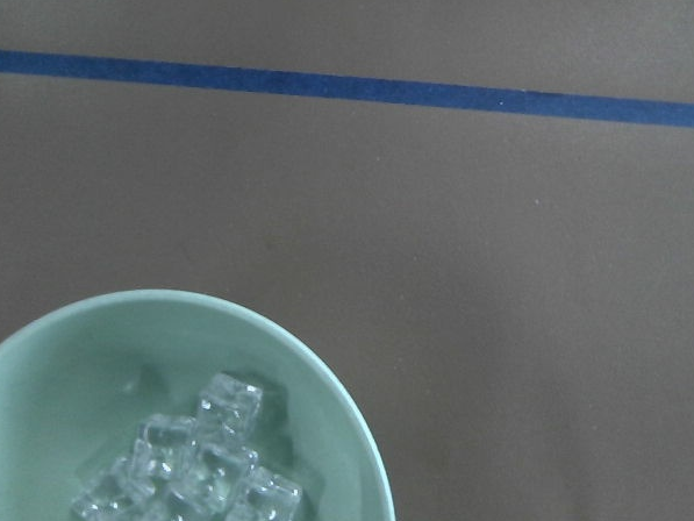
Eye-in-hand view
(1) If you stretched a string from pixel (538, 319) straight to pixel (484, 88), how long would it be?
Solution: 9.2 centimeters
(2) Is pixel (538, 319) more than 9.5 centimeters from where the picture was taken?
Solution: yes
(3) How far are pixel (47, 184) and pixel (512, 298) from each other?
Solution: 18.7 centimeters
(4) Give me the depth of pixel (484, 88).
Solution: 21.1 centimeters
